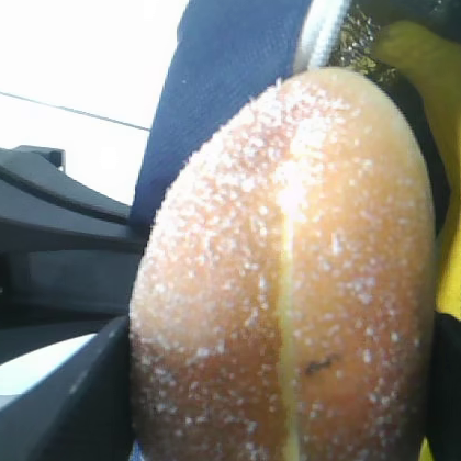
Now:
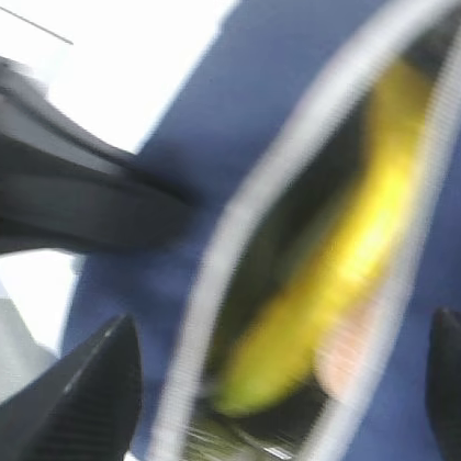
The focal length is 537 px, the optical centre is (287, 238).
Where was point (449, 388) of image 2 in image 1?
on the gripper
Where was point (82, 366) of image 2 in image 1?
on the gripper
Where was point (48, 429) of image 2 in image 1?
on the gripper
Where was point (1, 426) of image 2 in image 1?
on the gripper
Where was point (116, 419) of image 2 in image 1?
on the gripper
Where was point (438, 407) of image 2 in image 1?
on the gripper
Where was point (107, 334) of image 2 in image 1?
on the gripper
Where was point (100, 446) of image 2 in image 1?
on the gripper
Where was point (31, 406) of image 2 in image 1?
on the gripper
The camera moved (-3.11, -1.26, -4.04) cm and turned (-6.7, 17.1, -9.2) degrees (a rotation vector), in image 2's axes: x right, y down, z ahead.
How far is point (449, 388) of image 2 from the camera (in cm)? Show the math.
Match in image 1: it moves with the camera, so can't triangulate
Estimated depth ≈ 10.6 cm
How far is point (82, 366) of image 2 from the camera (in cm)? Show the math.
Match in image 1: it moves with the camera, so can't triangulate
Estimated depth ≈ 9.3 cm
